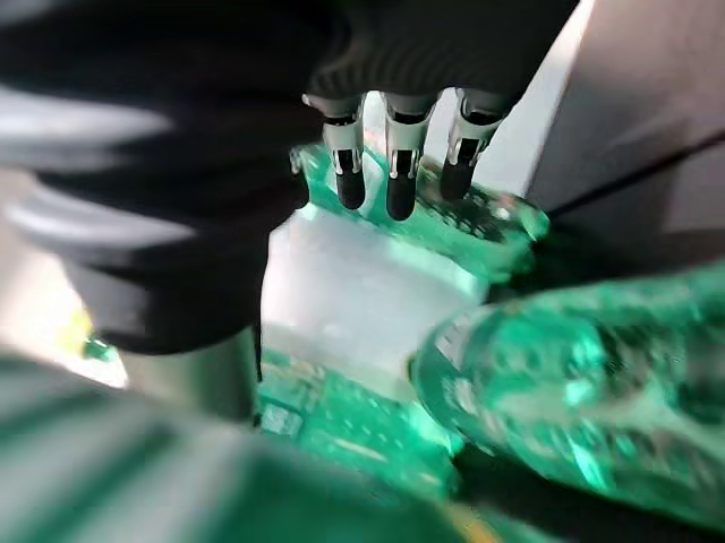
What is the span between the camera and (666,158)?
0.146 meters

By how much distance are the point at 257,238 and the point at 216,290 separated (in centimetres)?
1.4

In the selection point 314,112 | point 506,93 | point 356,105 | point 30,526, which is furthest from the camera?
point 356,105

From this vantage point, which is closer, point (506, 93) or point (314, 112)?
point (314, 112)

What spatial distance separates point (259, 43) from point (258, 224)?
26 millimetres

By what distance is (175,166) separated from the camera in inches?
1.93

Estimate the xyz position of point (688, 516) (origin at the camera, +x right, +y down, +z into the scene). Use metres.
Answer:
(0.078, 0.052, 0.079)

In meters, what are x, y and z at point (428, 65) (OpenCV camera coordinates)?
(0.017, -0.045, 0.072)

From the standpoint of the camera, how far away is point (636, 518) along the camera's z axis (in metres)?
0.118

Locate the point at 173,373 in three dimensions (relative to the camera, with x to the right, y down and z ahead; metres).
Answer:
(-0.037, 0.018, 0.077)

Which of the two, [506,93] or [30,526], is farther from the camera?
[506,93]

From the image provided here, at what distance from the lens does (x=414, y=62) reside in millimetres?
71

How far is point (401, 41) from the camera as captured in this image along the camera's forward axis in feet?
0.212

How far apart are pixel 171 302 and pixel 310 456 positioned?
38 millimetres

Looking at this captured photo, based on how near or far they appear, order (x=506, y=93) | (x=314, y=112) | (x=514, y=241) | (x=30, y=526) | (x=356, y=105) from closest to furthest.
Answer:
(x=30, y=526) < (x=314, y=112) < (x=506, y=93) < (x=356, y=105) < (x=514, y=241)

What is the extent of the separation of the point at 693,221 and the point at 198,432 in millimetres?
171

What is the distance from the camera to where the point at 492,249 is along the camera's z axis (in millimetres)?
210

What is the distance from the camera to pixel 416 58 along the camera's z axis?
2.75 inches

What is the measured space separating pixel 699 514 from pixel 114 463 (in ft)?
0.375

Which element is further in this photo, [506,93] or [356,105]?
[356,105]

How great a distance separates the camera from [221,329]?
0.244ft

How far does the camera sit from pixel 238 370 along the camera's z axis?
85mm

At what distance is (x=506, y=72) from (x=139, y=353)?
0.318ft
